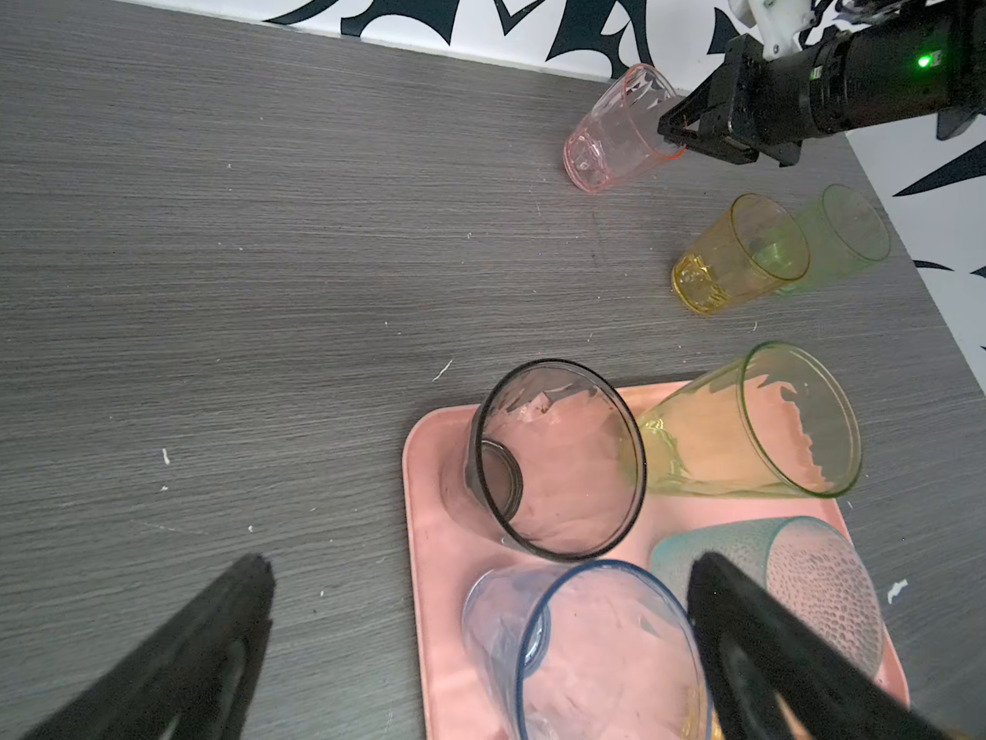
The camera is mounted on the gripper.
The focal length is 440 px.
| gripper tip distance to the salmon-pink tray at (450, 556) (centimetres) | 22.2 |
| the short pink tumbler at (615, 146) horizontal side vs hand | right |
| Vertical direction from the gripper axis to the short pink tumbler at (615, 146) in wrist view | up |
| end effector to the short pink tumbler at (615, 146) axial (centimetres) | 38.4 |
